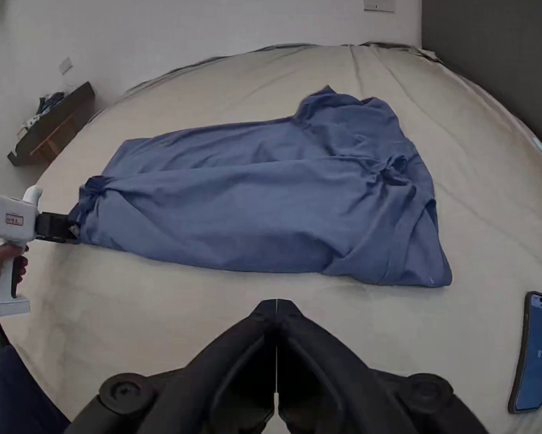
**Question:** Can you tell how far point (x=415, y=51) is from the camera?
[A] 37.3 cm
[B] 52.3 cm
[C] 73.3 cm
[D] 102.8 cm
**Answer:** C

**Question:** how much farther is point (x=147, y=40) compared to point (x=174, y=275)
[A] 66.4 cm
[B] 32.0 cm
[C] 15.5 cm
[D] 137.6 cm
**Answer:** A

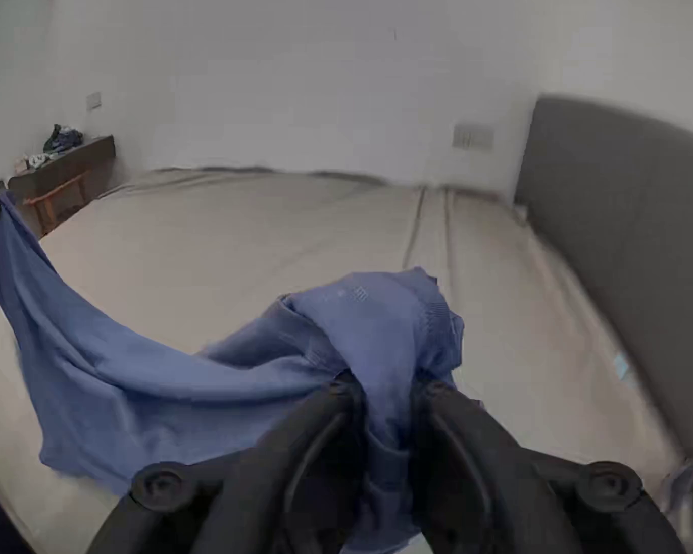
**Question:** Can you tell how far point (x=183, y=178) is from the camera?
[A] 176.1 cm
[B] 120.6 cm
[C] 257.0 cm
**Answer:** B

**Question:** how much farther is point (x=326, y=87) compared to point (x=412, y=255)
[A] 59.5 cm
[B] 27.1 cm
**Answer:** B

